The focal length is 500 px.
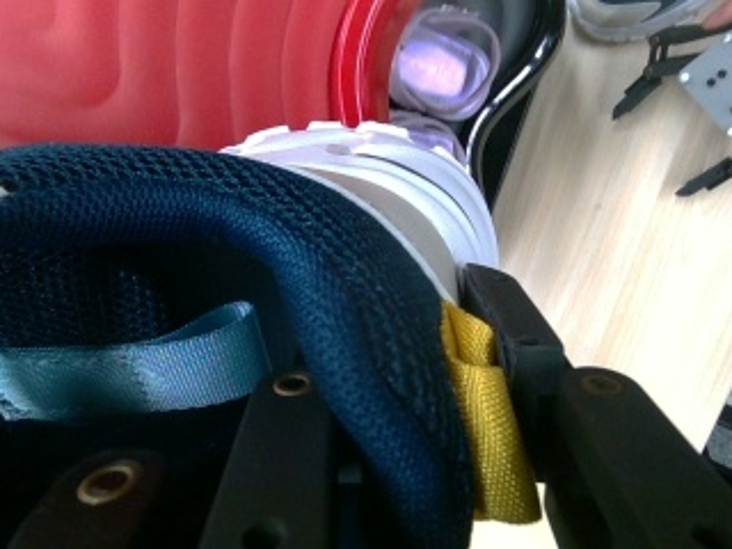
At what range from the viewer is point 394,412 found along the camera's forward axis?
0.069 metres

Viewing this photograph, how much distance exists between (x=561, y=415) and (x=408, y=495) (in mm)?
25

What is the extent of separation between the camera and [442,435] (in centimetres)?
7.0

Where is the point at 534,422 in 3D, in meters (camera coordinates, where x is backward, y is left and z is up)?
(-0.079, -0.027, -0.024)

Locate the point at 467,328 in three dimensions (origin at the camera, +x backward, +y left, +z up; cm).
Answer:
(-8.7, -1.8, -0.9)

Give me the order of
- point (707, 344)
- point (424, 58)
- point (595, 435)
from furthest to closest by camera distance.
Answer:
1. point (707, 344)
2. point (424, 58)
3. point (595, 435)

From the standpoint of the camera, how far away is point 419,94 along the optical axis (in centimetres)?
34.6

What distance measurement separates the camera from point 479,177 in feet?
1.207

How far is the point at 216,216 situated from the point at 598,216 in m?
0.423

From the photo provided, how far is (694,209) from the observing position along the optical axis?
40.7cm

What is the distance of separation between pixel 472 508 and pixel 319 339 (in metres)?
0.033

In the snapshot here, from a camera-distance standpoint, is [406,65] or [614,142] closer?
[406,65]

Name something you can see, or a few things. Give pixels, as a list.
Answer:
- navy mesh sneaker [172,255]

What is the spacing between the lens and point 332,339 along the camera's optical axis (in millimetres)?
73

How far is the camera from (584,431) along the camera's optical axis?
63 mm

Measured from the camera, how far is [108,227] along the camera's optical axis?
0.081 m

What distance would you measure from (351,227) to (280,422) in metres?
0.033

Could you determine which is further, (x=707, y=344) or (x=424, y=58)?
(x=707, y=344)
